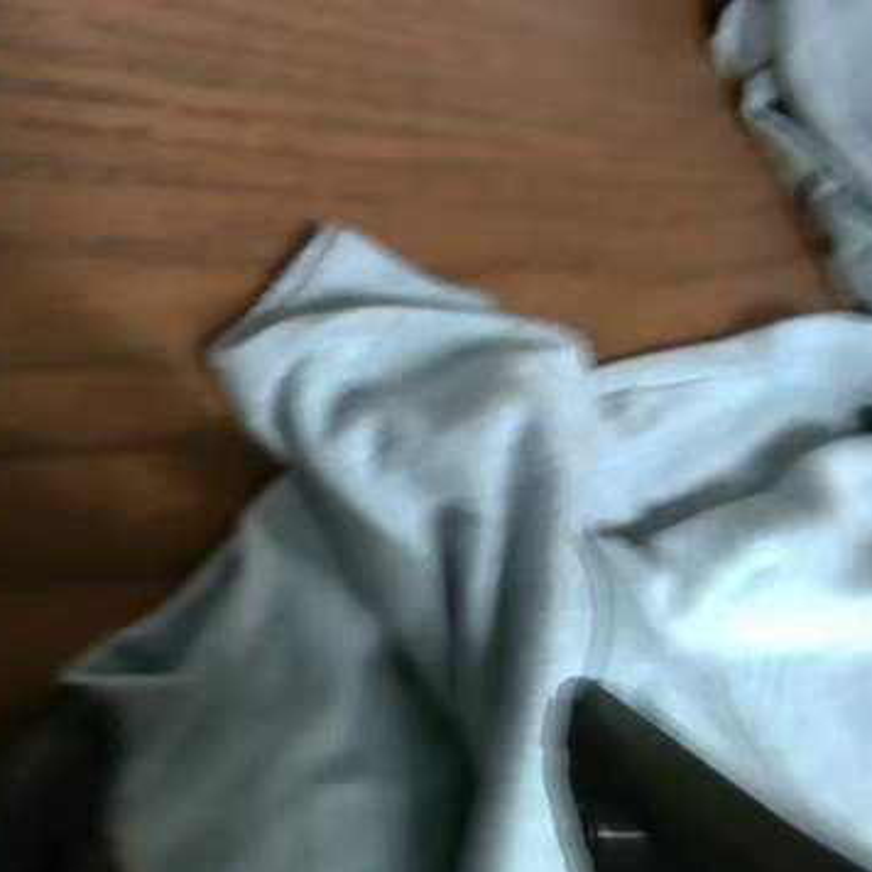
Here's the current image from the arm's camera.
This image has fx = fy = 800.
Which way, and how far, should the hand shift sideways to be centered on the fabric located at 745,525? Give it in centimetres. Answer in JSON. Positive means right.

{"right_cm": 9.8}

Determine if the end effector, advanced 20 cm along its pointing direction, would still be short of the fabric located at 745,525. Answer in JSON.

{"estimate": false}

